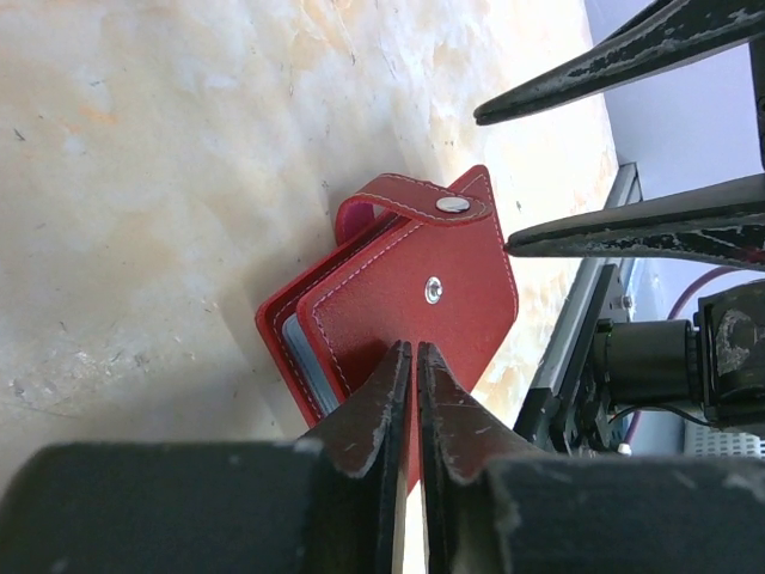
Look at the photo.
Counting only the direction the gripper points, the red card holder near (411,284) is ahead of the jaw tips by 2 centimetres.
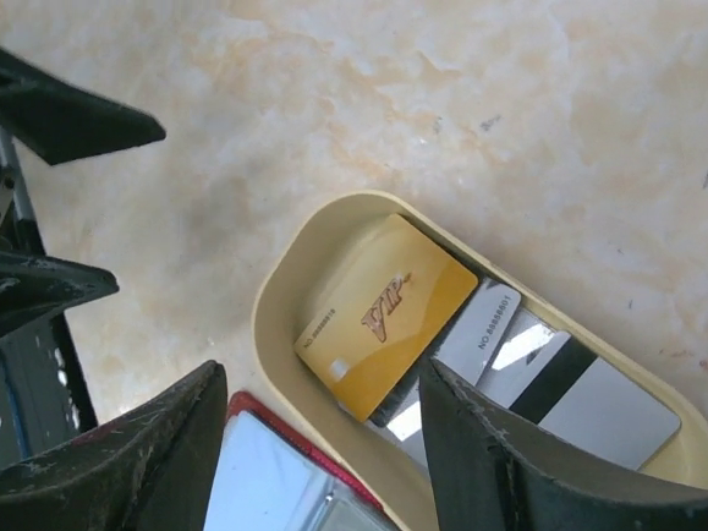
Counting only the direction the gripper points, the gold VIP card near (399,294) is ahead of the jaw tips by 8 centimetres.
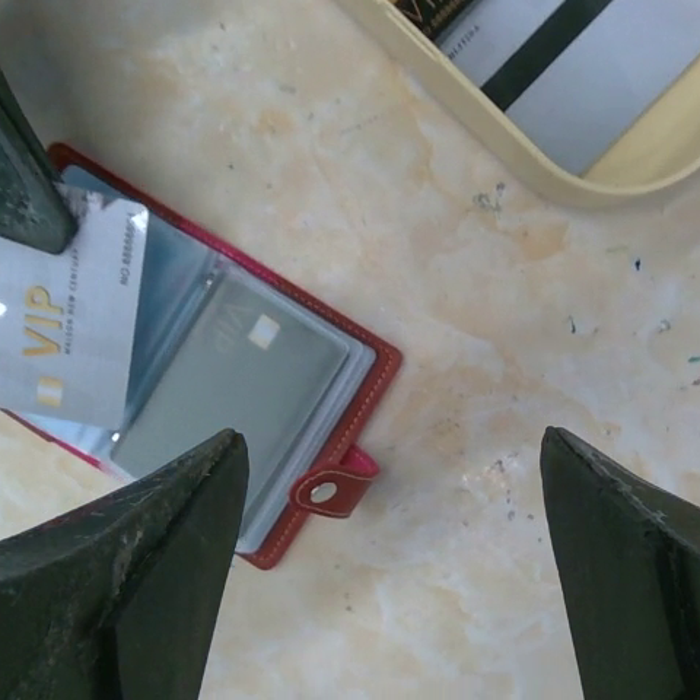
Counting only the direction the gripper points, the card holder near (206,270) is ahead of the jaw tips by 9 centimetres.
